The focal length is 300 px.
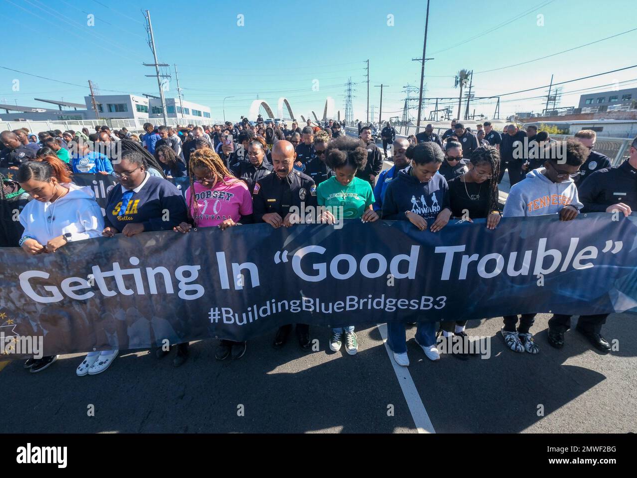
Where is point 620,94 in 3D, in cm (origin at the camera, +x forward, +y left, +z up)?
(5738, -5776, 2760)

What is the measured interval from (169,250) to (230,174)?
93 cm

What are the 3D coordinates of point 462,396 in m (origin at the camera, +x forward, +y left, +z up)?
(2.63, -1.27, -1.38)

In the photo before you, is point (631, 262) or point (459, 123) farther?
point (459, 123)

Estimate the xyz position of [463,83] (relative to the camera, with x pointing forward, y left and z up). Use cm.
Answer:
(6815, -3306, 3543)

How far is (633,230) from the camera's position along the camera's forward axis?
2.81 meters

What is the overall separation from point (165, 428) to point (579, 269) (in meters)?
3.96

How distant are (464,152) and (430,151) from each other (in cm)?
869

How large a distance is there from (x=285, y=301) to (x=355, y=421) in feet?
3.84

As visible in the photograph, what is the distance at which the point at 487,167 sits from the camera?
2.75 m

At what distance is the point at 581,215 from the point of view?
2.74 meters

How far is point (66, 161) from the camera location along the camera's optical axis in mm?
6773

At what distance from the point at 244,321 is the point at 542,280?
9.54ft

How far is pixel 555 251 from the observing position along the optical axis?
2.80 m

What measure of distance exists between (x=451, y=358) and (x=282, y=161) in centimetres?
266

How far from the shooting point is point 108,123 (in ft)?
113

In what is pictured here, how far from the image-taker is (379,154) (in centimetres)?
688

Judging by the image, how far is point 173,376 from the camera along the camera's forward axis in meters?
2.90

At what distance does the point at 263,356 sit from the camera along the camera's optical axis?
3167 mm

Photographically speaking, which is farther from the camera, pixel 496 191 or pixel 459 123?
pixel 459 123
